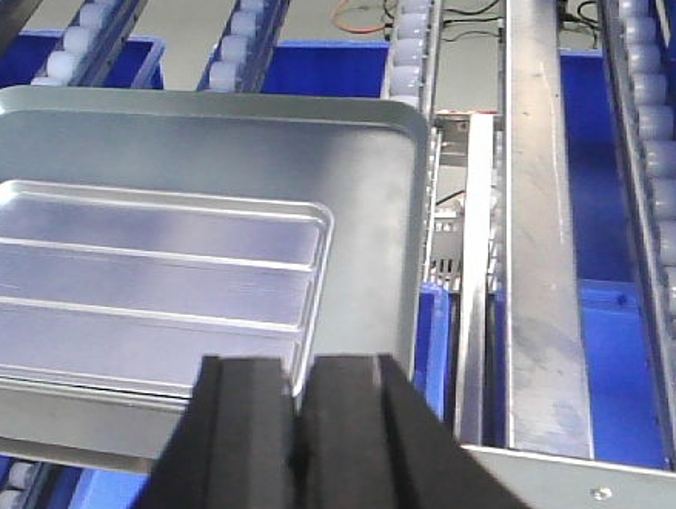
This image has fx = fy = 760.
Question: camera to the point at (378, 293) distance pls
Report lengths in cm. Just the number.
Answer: 43.1

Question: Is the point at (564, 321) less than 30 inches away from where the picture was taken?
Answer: yes

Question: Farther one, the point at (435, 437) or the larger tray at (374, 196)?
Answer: larger tray at (374, 196)

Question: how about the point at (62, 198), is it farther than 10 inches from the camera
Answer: yes

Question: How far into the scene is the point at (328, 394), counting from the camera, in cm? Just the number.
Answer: 10.4

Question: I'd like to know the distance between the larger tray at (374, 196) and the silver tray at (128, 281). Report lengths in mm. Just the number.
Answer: 160

